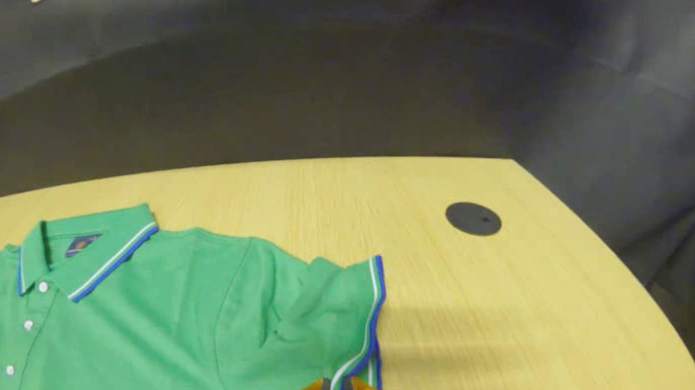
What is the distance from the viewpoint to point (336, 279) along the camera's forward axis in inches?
8.22

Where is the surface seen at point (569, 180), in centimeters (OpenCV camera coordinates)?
(30.8, -3.5, 37.4)

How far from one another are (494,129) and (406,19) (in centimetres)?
19.4

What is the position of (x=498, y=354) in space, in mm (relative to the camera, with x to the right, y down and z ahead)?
(94, 106, 158)

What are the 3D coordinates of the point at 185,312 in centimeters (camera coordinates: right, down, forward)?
(-10.2, 8.0, 17.1)

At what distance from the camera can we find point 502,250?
0.246 metres

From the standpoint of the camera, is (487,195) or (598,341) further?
(487,195)

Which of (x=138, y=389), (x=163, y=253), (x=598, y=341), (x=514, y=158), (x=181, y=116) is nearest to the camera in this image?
(x=138, y=389)

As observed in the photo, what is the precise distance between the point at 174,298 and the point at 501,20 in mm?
414

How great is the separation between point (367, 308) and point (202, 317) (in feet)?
0.337

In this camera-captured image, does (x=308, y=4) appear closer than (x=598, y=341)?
No

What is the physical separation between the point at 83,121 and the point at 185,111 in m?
0.147

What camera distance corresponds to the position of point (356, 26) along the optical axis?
0.276m

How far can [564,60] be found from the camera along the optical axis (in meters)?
0.289

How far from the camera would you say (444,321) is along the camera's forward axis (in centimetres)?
18.2

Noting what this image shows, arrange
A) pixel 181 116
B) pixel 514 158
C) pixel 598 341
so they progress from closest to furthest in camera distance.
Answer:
pixel 598 341 < pixel 181 116 < pixel 514 158

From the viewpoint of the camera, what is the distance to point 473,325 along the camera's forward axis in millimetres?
180

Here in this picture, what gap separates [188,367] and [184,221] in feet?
0.564

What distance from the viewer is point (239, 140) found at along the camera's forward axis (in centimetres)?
35.8

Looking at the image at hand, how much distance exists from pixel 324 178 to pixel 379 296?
182 mm

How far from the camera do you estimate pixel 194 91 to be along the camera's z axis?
30.2cm

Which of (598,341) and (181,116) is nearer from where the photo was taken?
(598,341)

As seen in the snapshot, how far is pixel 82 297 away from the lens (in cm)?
16.8
